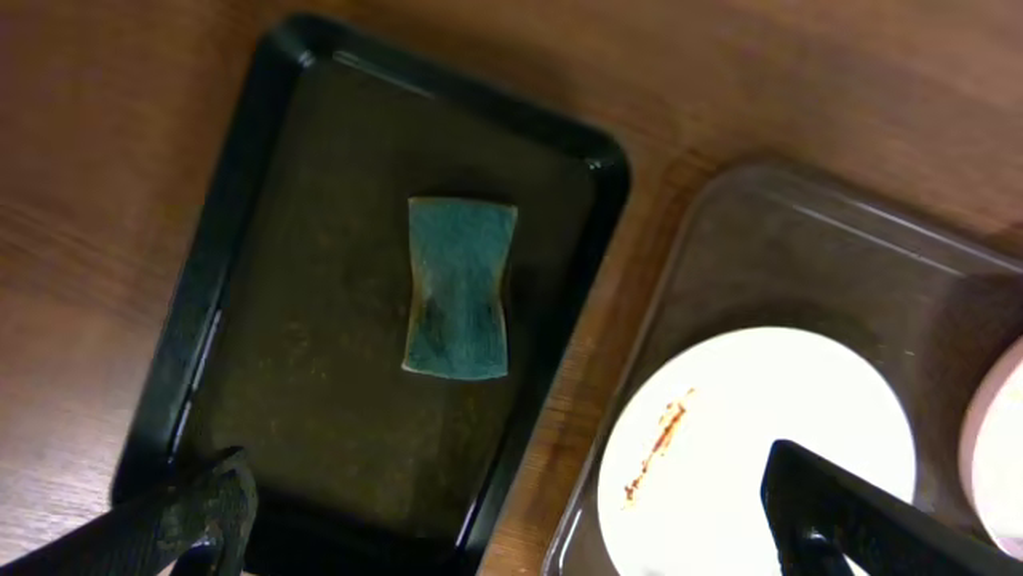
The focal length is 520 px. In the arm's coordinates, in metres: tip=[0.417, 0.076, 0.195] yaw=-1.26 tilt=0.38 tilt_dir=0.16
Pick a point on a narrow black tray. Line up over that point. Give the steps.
Narrow black tray: at (386, 447)
Spot straight below the gripper: (490, 325)
Offset right in the image ≈ -0.060 m
Offset up in the image ≈ -0.074 m
Image right, in the arm's axes = (cos(yaw), sin(yaw)) = (cos(-1.26), sin(-1.26)) = (0.306, -0.952)
Image up, in the arm's axes = (-sin(yaw), cos(yaw)) = (0.952, 0.306)
Move = offset right × image right + offset up × image up = -0.060 × (0.306, -0.952) + (-0.074) × (0.952, 0.306) = (-0.089, 0.034) m
New position = tip + move = (0.417, 0.076) + (-0.089, 0.034) = (0.328, 0.110) m
Distance to move = √((-0.089)² + 0.034²) = 0.095 m
Lined up to begin with (within 0.02 m)? 0.095 ≥ 0.02, so no
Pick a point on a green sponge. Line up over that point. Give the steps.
Green sponge: at (459, 229)
Spot straight below the gripper: (490, 325)
Offset right in the image ≈ -0.017 m
Offset up in the image ≈ 0.049 m
Image right, in the arm's axes = (cos(yaw), sin(yaw)) = (cos(-1.26), sin(-1.26)) = (0.306, -0.952)
Image up, in the arm's axes = (-sin(yaw), cos(yaw)) = (0.952, 0.306)
Move = offset right × image right + offset up × image up = -0.017 × (0.306, -0.952) + 0.049 × (0.952, 0.306) = (0.041, 0.031) m
New position = tip + move = (0.417, 0.076) + (0.041, 0.031) = (0.458, 0.107) m
Distance to move = √(0.041² + 0.031²) = 0.051 m
Lined up to begin with (within 0.02 m)? 0.051 ≥ 0.02, so no
